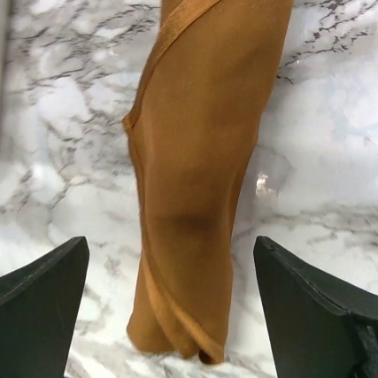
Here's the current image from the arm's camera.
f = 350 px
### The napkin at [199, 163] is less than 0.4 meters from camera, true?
yes

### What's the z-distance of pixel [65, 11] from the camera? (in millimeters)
206

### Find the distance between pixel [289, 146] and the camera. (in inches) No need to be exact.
7

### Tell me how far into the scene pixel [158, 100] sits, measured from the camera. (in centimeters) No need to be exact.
16

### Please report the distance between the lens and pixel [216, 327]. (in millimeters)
200

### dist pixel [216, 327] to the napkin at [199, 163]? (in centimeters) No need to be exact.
10

